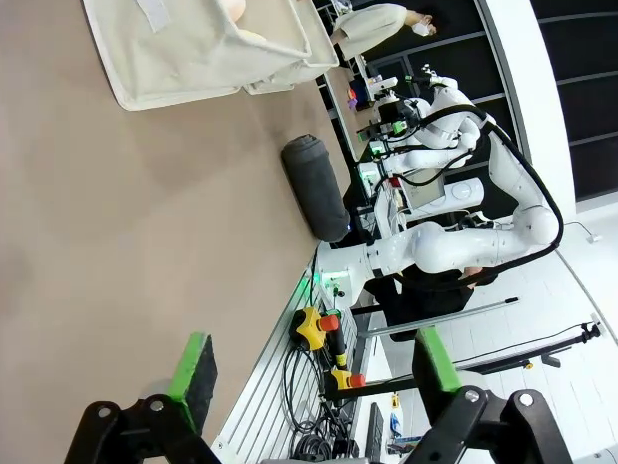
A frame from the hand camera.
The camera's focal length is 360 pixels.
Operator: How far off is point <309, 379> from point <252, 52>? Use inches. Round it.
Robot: They're about 29 inches apart.
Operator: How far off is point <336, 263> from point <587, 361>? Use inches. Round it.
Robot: They're about 99 inches apart.
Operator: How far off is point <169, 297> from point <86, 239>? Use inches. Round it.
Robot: They're about 4 inches apart.
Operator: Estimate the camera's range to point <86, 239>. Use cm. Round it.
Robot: 24 centimeters from the camera.
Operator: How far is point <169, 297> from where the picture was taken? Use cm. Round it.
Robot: I'd say 31 centimeters.
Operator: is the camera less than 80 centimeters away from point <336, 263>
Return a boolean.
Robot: false
